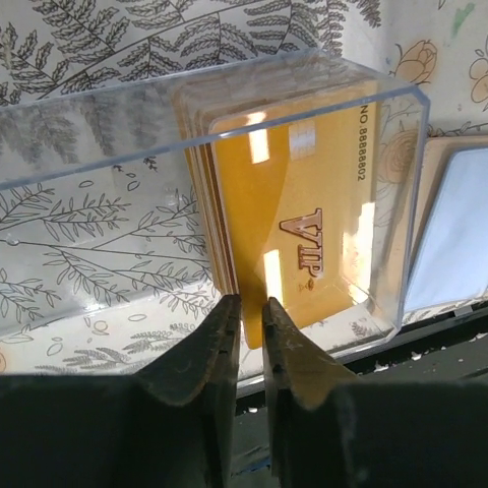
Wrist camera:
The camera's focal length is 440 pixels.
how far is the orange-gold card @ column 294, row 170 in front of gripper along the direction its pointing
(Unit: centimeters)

1.8 centimeters

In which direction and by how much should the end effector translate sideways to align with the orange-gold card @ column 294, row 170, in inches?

Right: 0.5 inches

